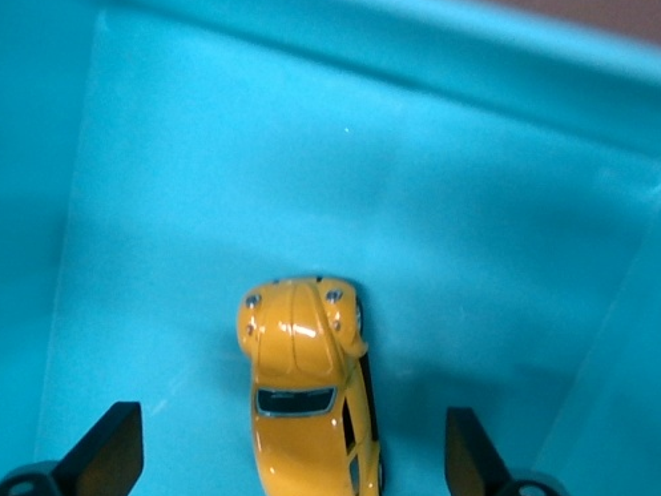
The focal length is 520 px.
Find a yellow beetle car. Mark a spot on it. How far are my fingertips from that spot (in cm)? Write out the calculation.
Where the fingertips would meet: at (295, 436), depth ≈ 16.4 cm
Yellow beetle car: at (309, 416), depth ≈ 18.3 cm
Forward = object depth - fingertip depth = 18.3 - 16.4 = 1.9 cm
Right of the fingertips ≈ 0.4 cm
Down from the fingertips ≈ 0.0 cm
Total distance = √(forward² + right² + down²) = √(1.9² + 0.4² + 0.0²) = 1.9 cm
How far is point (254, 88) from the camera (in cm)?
19.6
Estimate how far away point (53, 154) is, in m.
0.204
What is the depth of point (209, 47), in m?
0.196
